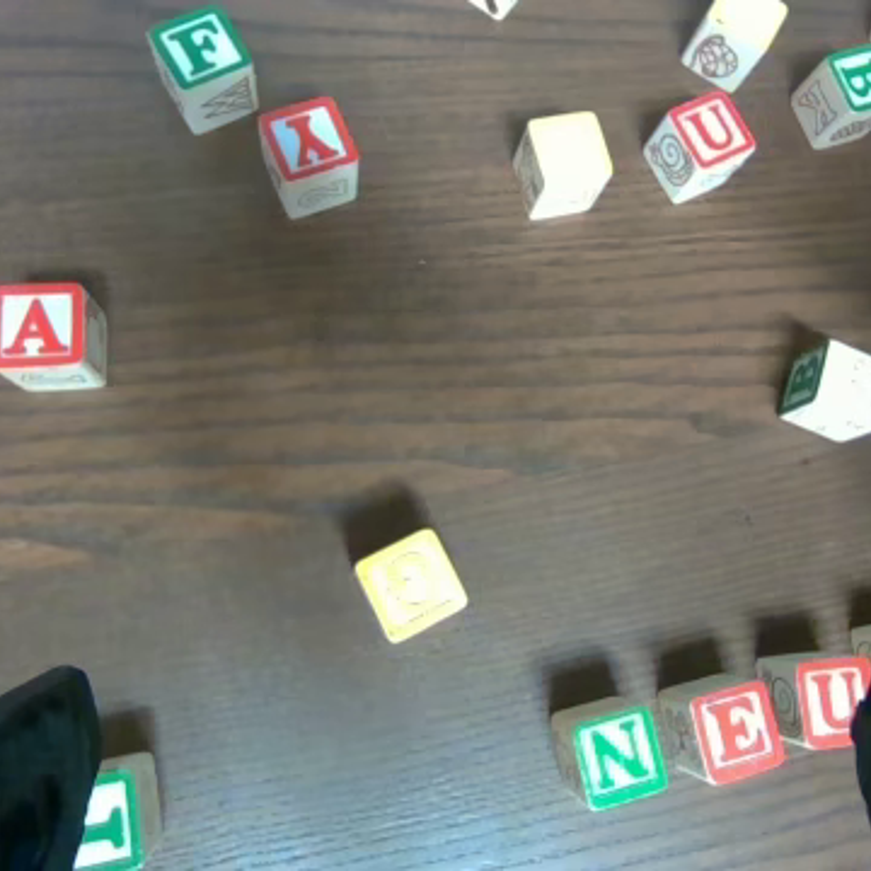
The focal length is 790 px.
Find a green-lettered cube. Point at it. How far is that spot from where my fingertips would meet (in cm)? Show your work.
Where the fingertips would meet: pixel (462, 713), depth ≈ 9.5 cm
Green-lettered cube: pixel (199, 47), depth ≈ 29.5 cm
Ahead = object depth − fingertip depth = 29.5 − 9.5 = 20.0 cm
Right of the fingertips ≈ -10.1 cm
Down from the fingertips ≈ -18.0 cm
Total distance = √(ahead² + right² + down²) = √(20.0² + (-10.1)² + (-18.0)²) = 28.7 cm
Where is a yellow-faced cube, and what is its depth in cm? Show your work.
Pixel: (412, 589)
Edge pixels: (391, 545), (431, 625)
Span in the image = √((431 − 391)² + (625 − 545)²) = 89 px
Actual span ≈ 3.0 cm
Distance = focal length × actual span ÷ span in the image = 790 × 3.0 ÷ 89 = 26.6 cm
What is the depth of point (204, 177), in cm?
31.8
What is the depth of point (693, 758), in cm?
28.3
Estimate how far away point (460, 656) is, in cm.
29.7
